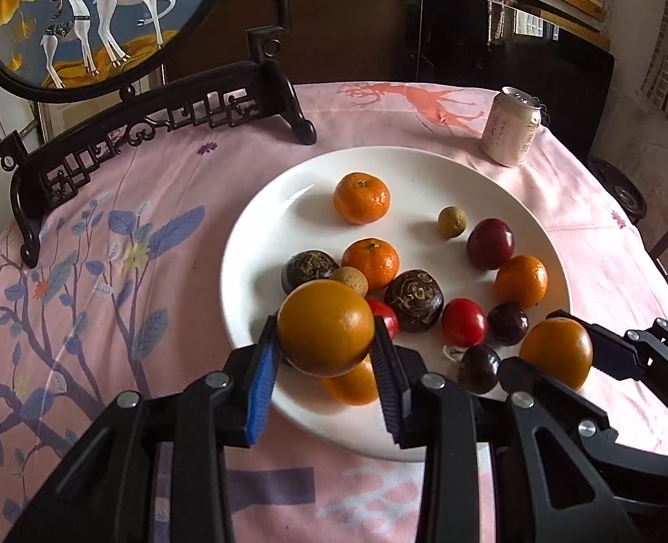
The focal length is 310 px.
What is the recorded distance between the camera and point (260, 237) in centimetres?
21.9

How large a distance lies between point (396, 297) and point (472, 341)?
5.6 centimetres

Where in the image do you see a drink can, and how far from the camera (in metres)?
(512,127), 0.278 metres

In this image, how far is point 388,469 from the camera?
0.493ft

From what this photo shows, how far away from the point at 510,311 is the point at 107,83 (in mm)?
417

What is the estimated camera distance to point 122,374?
17.1 cm

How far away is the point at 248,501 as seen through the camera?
13.5 centimetres

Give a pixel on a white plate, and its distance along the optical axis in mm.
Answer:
(274, 209), 233 mm

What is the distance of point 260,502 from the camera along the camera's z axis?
0.14m

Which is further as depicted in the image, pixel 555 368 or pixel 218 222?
pixel 218 222

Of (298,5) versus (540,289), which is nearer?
(540,289)

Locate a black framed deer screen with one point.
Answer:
[91,1]

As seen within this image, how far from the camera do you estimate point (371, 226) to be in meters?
0.25

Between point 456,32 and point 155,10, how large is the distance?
8.441ft

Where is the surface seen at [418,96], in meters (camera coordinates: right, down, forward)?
(0.141, -0.279, 0.421)

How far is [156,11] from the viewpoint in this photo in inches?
7.16

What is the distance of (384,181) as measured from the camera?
26.6cm

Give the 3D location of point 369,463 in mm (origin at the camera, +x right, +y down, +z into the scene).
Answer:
(21, 114, 152)

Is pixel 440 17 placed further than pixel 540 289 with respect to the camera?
Yes

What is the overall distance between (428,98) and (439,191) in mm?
263
